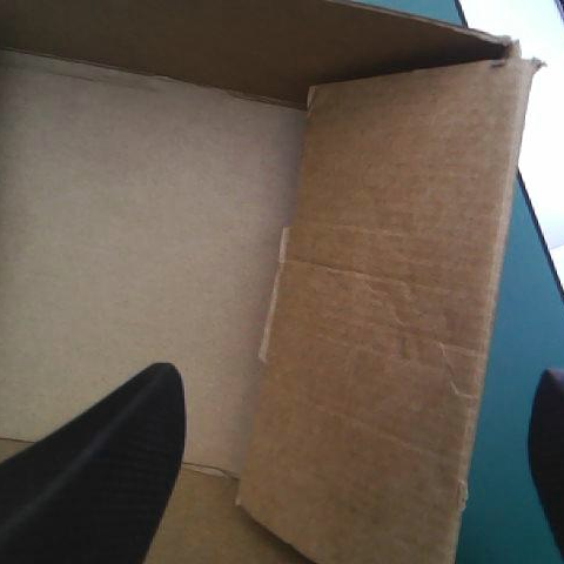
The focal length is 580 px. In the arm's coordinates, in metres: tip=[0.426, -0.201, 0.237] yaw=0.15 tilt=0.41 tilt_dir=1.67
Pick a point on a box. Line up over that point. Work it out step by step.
Box: at (140, 188)
Going straight down, the gripper lands at: (345, 336)
Gap right in the picture ~ -0.099 m
Gap up in the picture ~ 0.069 m
Picture right, in the arm's axes = (cos(yaw), sin(yaw)) = (cos(0.15), sin(0.15)) = (0.989, 0.149)
Picture up, in the arm's axes = (-sin(yaw), cos(yaw)) = (-0.149, 0.989)
Move = gap right * picture right + gap up * picture up = -0.099 * (0.989, 0.149) + 0.069 * (-0.149, 0.989) = (-0.108, 0.053) m
Target = tip + move = (0.426, -0.201) + (-0.108, 0.053) = (0.318, -0.148) m
Length of the move = sqrt((-0.108)**2 + 0.053**2) = 0.120 m
Lined up already (within 0.02 m)? 0.120 >= 0.02, so no
